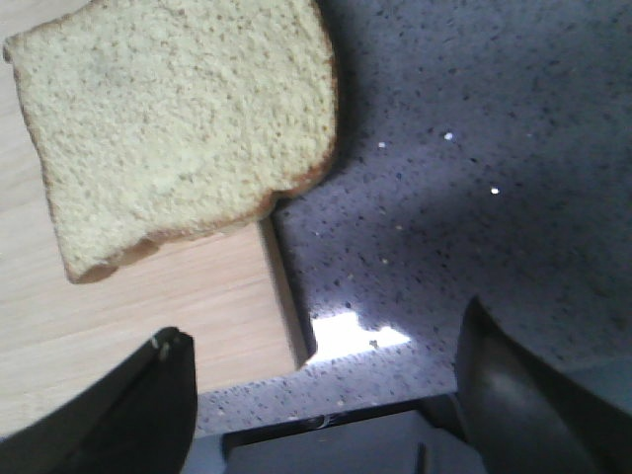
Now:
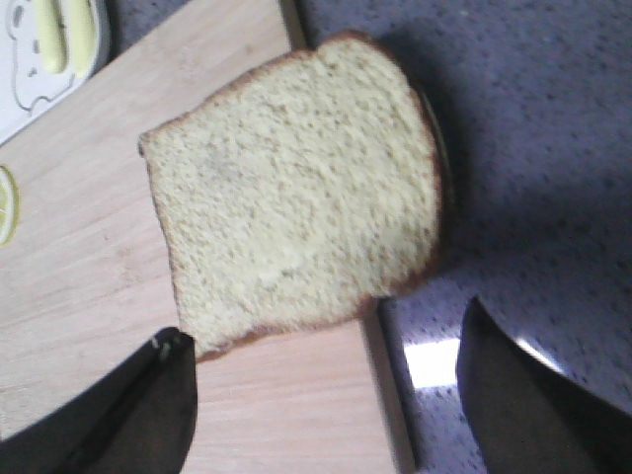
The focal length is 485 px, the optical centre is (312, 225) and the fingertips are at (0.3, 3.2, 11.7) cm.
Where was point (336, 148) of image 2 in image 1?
[238, 52]
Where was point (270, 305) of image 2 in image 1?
[166, 209]
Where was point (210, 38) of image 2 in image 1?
out of view
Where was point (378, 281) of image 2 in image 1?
[280, 176]
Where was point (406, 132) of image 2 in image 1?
[307, 39]
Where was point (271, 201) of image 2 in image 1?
[167, 105]
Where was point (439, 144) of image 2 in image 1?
[336, 53]
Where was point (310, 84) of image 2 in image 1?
out of view
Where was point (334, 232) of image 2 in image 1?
[236, 133]
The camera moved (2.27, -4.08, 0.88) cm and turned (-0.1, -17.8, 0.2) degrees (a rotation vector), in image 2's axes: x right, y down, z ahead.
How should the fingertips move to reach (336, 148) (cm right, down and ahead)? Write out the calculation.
Same point in image 1: (238, 52)
Lens distortion: small
With the camera's turn undone = (238, 52) rotated by (0.1, 17.8, -0.2) degrees = (389, 51)
Shift in y = 51 - 148 = -97 px
Pixels from centre = 51 - 225 = -174 px
Depth = (focal length * move down - pixels from centre * move ahead) / shift = (485 * (-4.08) - (-174) * 0.88) / (-97) = (-1978.8 - (-153.12)) / (-97) = -1825.68 / (-97) = 18.8 cm
Right of the camera = (x - centre x) * depth / focal length = (336 - 312) * 18.8 / 485 = 0.9 cm
Down from the camera = (y - centre y) * depth / focal length = (148 - 225) * 18.8 / 485 = -3.0 cm
From the fingertips = (right, down, depth) - fingertips = (0.9, -3.0, 18.8) - (0.3, 3.2, 11.7) = (0.6, -6.2, 7.1) cm
Between the fingers? no
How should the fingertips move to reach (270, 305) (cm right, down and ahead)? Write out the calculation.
Same point in image 1: (166, 209)
Lens distortion: small
With the camera's turn undone = (166, 209) rotated by (0.1, 17.8, -0.2) degrees = (321, 209)
Shift in y = 209 - 305 = -96 px
Pixels from centre = 209 - 225 = -16 px
Depth = (focal length * move down - pixels from centre * move ahead) / shift = (485 * (-4.08) - (-16) * 0.88) / (-96) = (-1978.8 - (-14.08)) / (-96) = -1964.72 / (-96) = 20.5 cm
Right of the camera = (x - centre x) * depth / focal length = (270 - 312) * 20.5 / 485 = -1.8 cm
Down from the camera = (y - centre y) * depth / focal length = (305 - 225) * 20.5 / 485 = 3.4 cm
From the fingertips = (right, down, depth) - fingertips = (-1.8, 3.4, 20.5) - (0.3, 3.2, 11.7) = (-2.1, 0.2, 8.8) cm
Between the fingers? no
